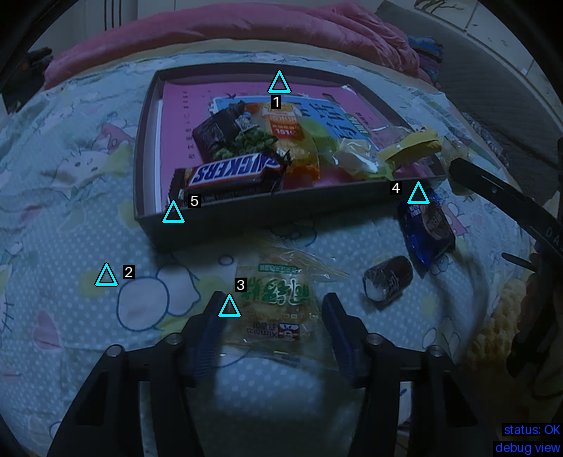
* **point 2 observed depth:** 10cm
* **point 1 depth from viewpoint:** 25cm
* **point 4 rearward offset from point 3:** 7cm
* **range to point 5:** 9cm
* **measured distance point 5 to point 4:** 21cm
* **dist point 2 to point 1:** 31cm
